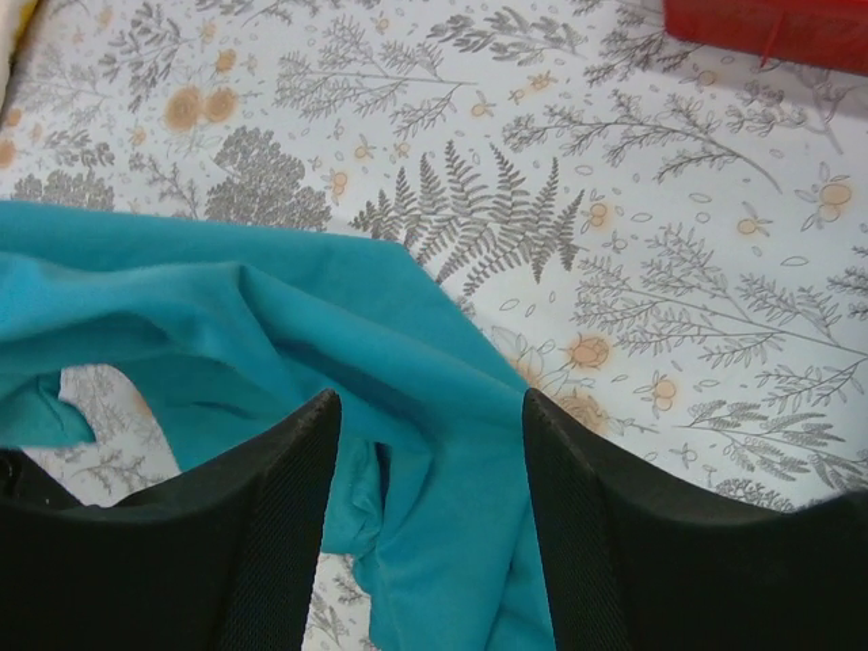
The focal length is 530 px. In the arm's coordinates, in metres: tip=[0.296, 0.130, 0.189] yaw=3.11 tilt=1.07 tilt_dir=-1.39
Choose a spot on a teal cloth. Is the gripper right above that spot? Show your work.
Teal cloth: at (197, 318)
Where the gripper would land: (543, 408)
Gap right in the image ≈ -0.111 m
Gap up in the image ≈ 0.036 m
Image right, in the arm's axes = (cos(yaw), sin(yaw)) = (cos(3.11), sin(3.11)) = (-1.000, 0.032)
Image up, in the arm's axes = (-sin(yaw), cos(yaw)) = (-0.032, -1.000)
Move = gap right × image right + gap up × image up = -0.111 × (-1.000, 0.032) + 0.036 × (-0.032, -1.000) = (0.110, -0.040) m
New position = tip + move = (0.296, 0.130) + (0.110, -0.040) = (0.406, 0.090) m
Length of the move = √(0.110² + (-0.040)²) = 0.117 m
Lined up (within 0.02 m)? 0.117 ≥ 0.02, so no
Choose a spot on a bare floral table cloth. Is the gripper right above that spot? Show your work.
Bare floral table cloth: at (638, 204)
Where the gripper would land: (543, 408)
Gap right in the image ≈ 0.058 m
Gap up in the image ≈ 0.116 m
Image right, in the arm's axes = (cos(yaw), sin(yaw)) = (cos(3.11), sin(3.11)) = (-1.000, 0.032)
Image up, in the arm's axes = (-sin(yaw), cos(yaw)) = (-0.032, -1.000)
Move = gap right × image right + gap up × image up = 0.058 × (-1.000, 0.032) + 0.116 × (-0.032, -1.000) = (-0.062, -0.114) m
New position = tip + move = (0.296, 0.130) + (-0.062, -0.114) = (0.234, 0.016) m
Length of the move = √((-0.062)² + (-0.114)²) = 0.130 m
Lined up (within 0.02 m)? 0.130 ≥ 0.02, so no
